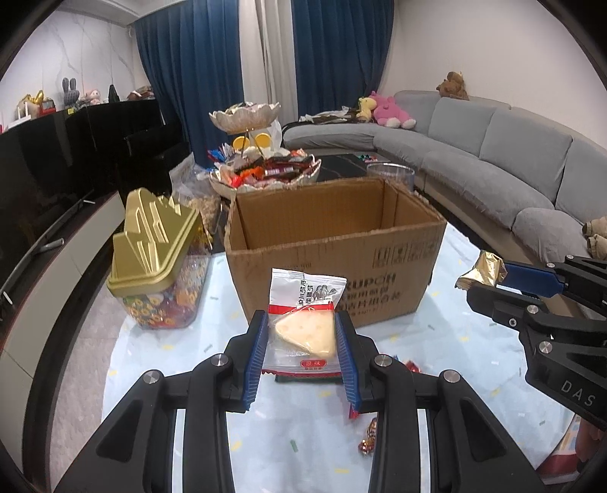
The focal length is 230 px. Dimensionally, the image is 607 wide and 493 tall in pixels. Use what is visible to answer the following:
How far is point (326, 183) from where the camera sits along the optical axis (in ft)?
1.054

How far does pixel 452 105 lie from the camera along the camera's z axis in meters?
1.377

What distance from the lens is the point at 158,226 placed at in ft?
0.956

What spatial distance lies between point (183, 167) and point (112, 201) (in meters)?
1.156

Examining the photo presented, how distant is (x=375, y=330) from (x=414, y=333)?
0.180 feet

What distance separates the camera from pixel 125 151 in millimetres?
1124

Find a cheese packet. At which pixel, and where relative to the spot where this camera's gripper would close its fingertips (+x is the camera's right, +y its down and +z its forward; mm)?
[305, 322], offset (3, -1, -14)

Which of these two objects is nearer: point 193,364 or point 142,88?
point 193,364

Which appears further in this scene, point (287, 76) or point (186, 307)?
point (287, 76)

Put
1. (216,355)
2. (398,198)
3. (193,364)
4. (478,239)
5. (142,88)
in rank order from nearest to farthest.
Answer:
1. (216,355)
2. (193,364)
3. (398,198)
4. (478,239)
5. (142,88)

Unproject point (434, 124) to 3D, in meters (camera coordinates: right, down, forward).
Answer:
(1.207, -1.197, 1.598)

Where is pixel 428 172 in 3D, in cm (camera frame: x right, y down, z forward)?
(74.0, -49.6, 114.6)

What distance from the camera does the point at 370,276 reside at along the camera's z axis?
0.237 m

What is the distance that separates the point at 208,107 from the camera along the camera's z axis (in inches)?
77.30

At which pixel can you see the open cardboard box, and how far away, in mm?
(334, 262), 216 mm

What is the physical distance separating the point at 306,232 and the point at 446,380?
313 mm

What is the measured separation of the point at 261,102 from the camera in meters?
2.056

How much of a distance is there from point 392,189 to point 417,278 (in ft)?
0.460

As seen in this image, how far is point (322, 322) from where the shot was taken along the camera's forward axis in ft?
0.381
